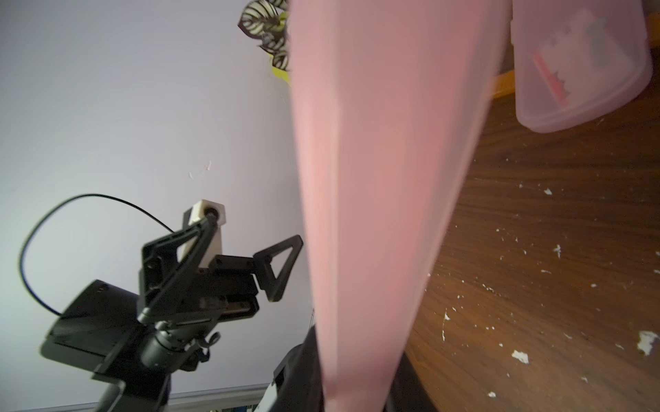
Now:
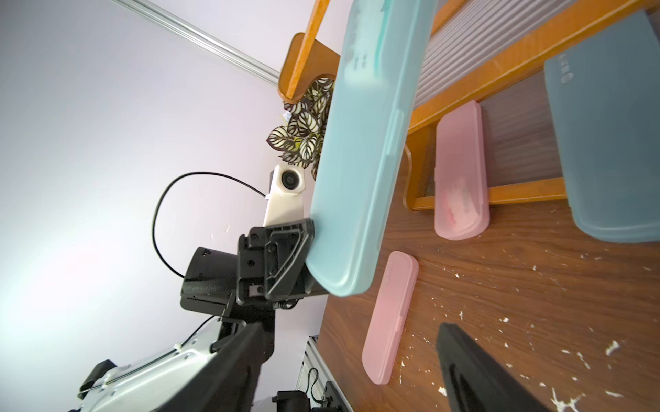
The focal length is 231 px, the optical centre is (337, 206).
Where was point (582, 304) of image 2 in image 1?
out of view
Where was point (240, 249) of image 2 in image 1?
moved
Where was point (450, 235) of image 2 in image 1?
[553, 120]
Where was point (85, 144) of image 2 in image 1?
out of view
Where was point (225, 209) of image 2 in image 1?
[203, 144]
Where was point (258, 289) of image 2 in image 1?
moved
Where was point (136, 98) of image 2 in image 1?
out of view
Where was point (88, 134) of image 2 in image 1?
out of view
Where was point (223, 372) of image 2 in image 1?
on the gripper
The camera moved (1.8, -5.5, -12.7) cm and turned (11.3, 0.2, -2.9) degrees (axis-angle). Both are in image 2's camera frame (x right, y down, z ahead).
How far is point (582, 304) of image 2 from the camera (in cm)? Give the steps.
Same point in image 1: out of view, so can't triangulate
Depth ≈ 21.0 cm
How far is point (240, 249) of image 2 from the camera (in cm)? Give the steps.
Same point in image 1: it moved, so can't triangulate
Depth ≈ 23.5 cm
